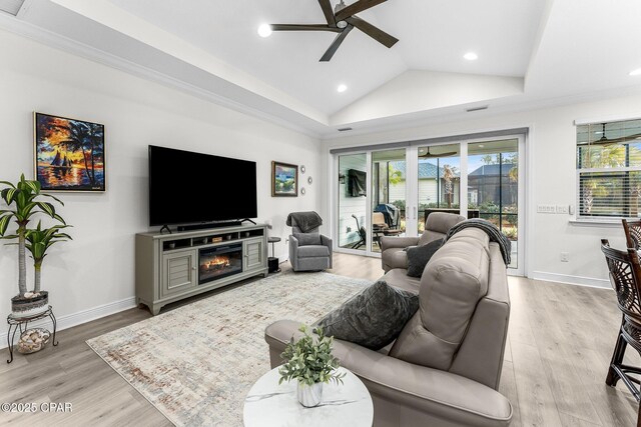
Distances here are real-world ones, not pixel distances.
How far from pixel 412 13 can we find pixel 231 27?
202 centimetres

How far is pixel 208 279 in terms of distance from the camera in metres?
3.48

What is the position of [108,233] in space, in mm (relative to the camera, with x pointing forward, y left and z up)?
(2918, 2233, -211)

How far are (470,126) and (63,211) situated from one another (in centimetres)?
555

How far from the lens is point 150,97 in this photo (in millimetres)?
3236

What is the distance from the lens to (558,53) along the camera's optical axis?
110 inches

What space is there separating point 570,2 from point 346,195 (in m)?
4.51

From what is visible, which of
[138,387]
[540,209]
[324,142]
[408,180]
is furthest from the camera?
[324,142]

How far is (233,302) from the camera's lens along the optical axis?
323 cm

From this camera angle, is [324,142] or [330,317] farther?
[324,142]

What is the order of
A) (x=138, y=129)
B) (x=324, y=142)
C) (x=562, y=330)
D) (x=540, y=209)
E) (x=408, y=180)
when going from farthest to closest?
1. (x=324, y=142)
2. (x=408, y=180)
3. (x=540, y=209)
4. (x=138, y=129)
5. (x=562, y=330)

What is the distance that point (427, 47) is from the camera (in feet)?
12.2

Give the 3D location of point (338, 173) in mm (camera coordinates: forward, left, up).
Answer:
(6207, -393, 898)

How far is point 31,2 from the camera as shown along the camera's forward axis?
212 cm

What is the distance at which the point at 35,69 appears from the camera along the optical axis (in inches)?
96.0

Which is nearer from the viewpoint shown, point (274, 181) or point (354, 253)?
point (274, 181)

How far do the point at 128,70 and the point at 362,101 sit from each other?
11.6 ft

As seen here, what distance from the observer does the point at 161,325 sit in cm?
265

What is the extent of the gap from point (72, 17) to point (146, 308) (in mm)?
2796

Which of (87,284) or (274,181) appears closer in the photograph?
(87,284)

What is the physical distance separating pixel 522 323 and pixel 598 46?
2773 mm

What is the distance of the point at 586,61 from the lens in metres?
2.93

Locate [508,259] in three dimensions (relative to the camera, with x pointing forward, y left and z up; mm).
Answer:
(2090, -1418, -348)
